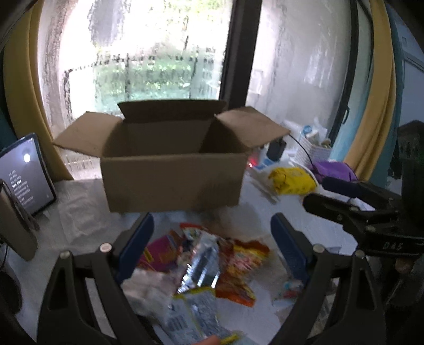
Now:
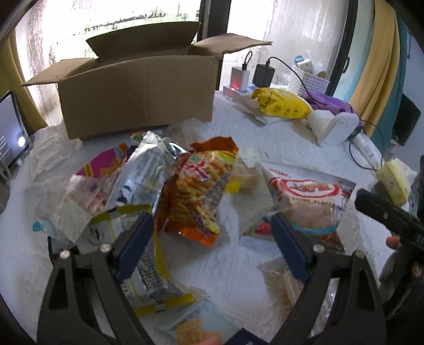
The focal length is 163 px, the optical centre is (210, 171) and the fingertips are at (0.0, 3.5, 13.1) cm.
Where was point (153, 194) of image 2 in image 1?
[212, 279]
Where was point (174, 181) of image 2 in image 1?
[225, 269]
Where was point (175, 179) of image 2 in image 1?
[226, 267]
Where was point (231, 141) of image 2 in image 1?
[266, 246]
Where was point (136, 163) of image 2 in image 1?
[199, 259]
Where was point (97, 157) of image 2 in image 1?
[153, 244]
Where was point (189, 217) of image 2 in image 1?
[235, 290]
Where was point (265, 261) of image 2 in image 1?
[280, 309]
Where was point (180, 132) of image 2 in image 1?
[218, 220]
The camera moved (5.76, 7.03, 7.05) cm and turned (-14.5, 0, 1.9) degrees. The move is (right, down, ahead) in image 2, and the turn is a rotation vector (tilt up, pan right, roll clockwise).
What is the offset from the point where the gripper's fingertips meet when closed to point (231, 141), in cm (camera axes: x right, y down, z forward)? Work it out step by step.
In image 1: (266, 246)
Lens distortion: too large to triangulate
Estimated depth ≈ 13.7 cm
Right of the camera = (x - centre x) * depth / focal length = (231 - 210) * 13.7 / 163 = 1.8 cm
Down from the camera = (y - centre y) * depth / focal length = (141 - 171) * 13.7 / 163 = -2.5 cm
Offset = (right, down, depth) - fingertips = (1.8, -2.5, 13.7) - (0.0, 3.5, 13.1) = (1.8, -6.0, 0.6) cm
Is that point where the fingertips would close? no
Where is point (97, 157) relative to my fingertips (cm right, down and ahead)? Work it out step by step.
In image 1: (153, 244)
Lens distortion: too large to triangulate
Estimated depth ≈ 16.8 cm
Right of the camera ≈ -14.2 cm
Down from the camera ≈ -1.8 cm
Offset = (right, down, depth) - fingertips = (-14.2, -1.8, 16.8) - (0.0, 3.5, 13.1) = (-14.2, -5.3, 3.7) cm
Is that point where the fingertips would close? no
